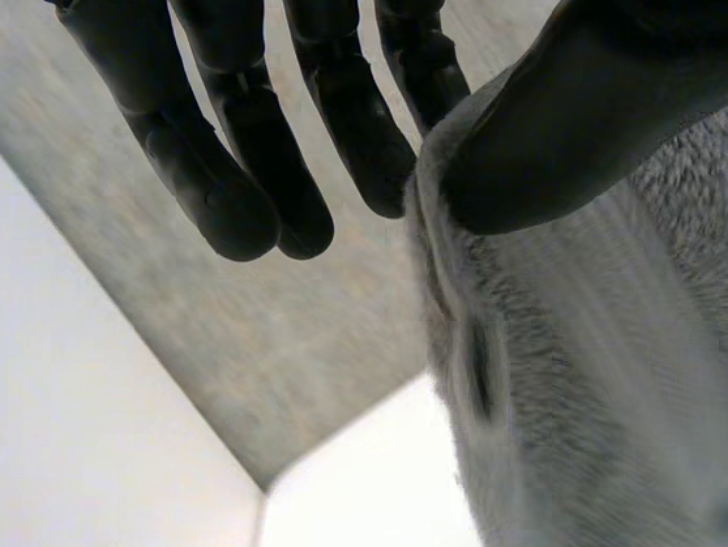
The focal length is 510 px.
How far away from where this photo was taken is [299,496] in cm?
60.6

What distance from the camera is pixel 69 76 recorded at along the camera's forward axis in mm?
608

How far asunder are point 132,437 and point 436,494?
0.301 m

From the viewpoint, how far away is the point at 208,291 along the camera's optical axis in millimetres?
657

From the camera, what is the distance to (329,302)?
2.213 feet

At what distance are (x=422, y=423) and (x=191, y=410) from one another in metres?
0.293

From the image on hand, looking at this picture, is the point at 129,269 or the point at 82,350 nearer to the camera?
the point at 82,350

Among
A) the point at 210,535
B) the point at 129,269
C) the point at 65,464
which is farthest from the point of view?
the point at 129,269

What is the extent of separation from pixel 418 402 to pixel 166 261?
0.357 m

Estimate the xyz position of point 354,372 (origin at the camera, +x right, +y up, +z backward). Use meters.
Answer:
(-0.012, -0.133, -0.690)

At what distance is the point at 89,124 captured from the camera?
0.617m

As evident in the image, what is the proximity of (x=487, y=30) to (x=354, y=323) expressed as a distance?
0.421 m

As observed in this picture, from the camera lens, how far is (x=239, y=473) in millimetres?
658

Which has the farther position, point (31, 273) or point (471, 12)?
point (471, 12)

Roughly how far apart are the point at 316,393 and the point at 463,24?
52.0 cm

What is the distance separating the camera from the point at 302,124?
25.32 inches

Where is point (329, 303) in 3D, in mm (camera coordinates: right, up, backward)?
(-44, -39, -675)

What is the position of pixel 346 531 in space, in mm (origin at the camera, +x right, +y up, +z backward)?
(-16, -245, -488)

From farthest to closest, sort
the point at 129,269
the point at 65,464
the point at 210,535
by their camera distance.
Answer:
the point at 129,269 → the point at 210,535 → the point at 65,464

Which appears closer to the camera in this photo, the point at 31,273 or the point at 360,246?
the point at 31,273

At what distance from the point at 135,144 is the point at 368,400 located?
43.8 cm

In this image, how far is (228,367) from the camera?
67.2 cm

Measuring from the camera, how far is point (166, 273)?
0.649 metres
